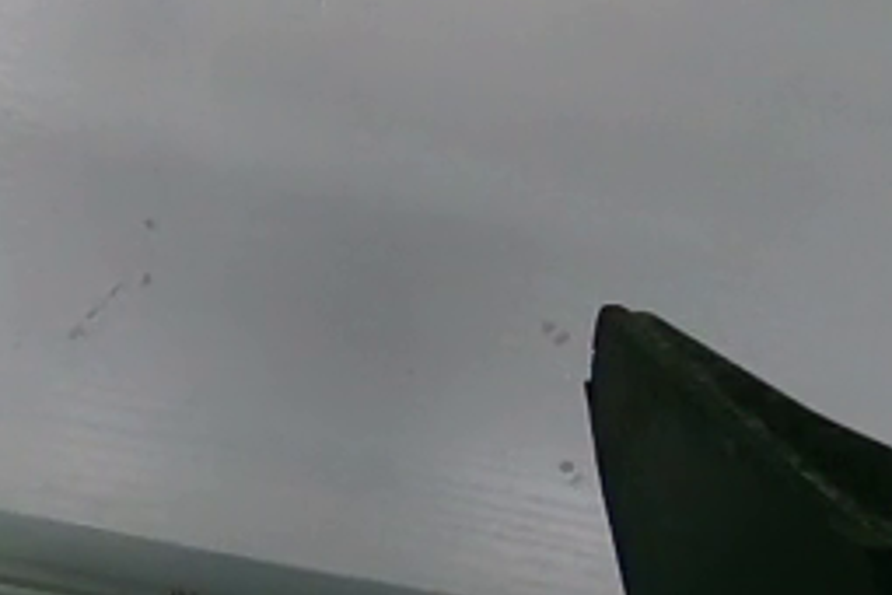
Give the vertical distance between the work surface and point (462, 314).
0.000 m.
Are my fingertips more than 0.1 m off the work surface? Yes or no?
Yes.
